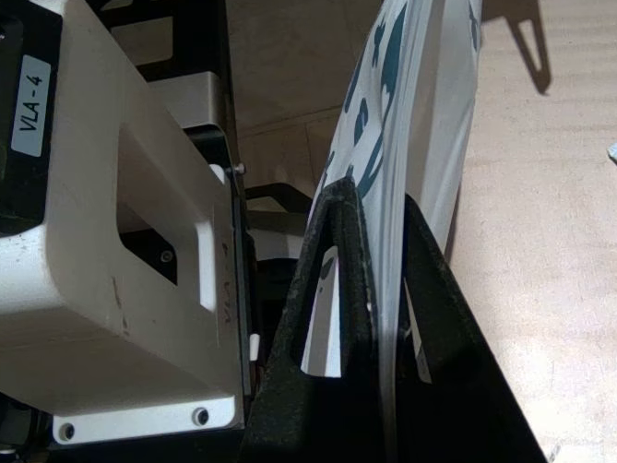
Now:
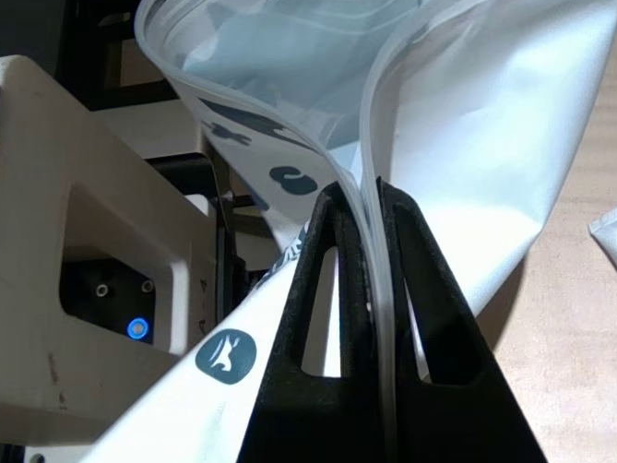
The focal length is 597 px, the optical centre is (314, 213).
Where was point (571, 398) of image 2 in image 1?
[605, 305]
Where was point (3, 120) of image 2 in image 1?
[66, 48]
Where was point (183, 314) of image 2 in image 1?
[211, 272]
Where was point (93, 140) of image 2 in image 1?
[134, 87]
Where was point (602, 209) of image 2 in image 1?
out of view
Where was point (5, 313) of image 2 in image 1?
[78, 229]
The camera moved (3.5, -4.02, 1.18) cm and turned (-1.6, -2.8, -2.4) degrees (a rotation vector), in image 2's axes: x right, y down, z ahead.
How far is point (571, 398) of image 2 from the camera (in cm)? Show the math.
Match in image 1: (605, 305)
Lens distortion: small
With the camera's turn undone = (605, 305) rotated by (1.6, 2.8, 2.4) degrees = (637, 303)
Parallax in y = 303 - 398 = -95 px
Pixels from centre = 303 - 213 = 90 px
Depth = (focal length * move down - pixels from centre * move ahead) / parallax = (597 * (-4.02) - 90 * 1.18) / (-95) = (-2399.94 - 106.2) / (-95) = -2506.14 / (-95) = 26.4 cm
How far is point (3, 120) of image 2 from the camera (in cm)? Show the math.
Match in image 1: (66, 48)
Lens distortion: small
With the camera's turn undone = (66, 48) rotated by (1.6, 2.8, 2.4) degrees = (105, 24)
Parallax in x = 105 - 3 = 102 px
Pixels from centre = 105 - 314 = -209 px
Depth = (focal length * move right - pixels from centre * move ahead) / parallax = (597 * 3.5 - (-209) * 1.18) / 102 = (2089.5 - (-246.62)) / 102 = 2336.12 / 102 = 22.9 cm
